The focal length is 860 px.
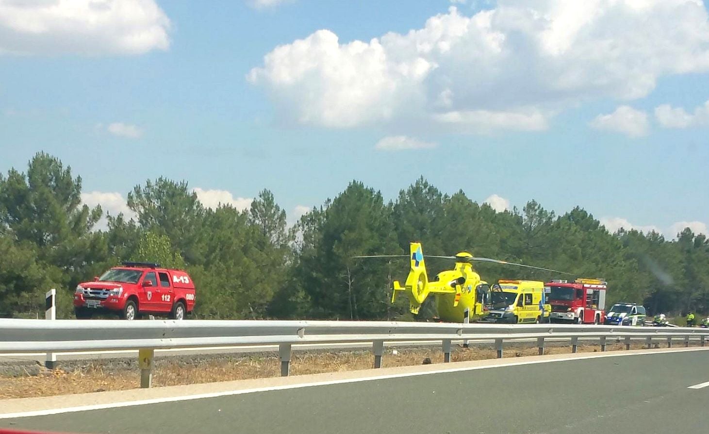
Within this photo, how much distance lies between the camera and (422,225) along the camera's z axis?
230ft

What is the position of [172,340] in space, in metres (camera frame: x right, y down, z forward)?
(-2.09, 1.42, 9.82)

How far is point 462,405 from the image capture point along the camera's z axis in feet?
31.3

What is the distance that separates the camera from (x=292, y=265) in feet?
239

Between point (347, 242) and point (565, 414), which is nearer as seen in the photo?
point (565, 414)

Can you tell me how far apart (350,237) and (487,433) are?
178 feet

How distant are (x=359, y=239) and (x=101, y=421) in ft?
181

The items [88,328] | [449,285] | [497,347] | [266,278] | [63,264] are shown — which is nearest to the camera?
[88,328]

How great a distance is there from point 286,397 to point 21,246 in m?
44.6

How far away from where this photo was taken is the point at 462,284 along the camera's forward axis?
111 feet

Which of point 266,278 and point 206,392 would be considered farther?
point 266,278

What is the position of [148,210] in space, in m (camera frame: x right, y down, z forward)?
(-17.01, -0.54, 70.56)

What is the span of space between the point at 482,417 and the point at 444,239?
2378 inches

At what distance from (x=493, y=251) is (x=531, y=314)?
1085 inches

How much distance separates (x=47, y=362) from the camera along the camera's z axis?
1239 cm

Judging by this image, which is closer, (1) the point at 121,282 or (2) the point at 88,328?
(2) the point at 88,328

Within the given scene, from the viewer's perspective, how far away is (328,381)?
11094 mm

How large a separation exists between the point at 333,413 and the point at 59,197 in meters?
51.0

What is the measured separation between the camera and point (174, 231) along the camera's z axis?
228 feet

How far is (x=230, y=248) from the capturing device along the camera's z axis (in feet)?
234

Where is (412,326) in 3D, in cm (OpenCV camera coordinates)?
(102, 193, 1502)

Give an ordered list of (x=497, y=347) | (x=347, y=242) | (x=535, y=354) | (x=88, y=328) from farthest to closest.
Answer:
1. (x=347, y=242)
2. (x=535, y=354)
3. (x=497, y=347)
4. (x=88, y=328)

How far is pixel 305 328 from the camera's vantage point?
1211cm
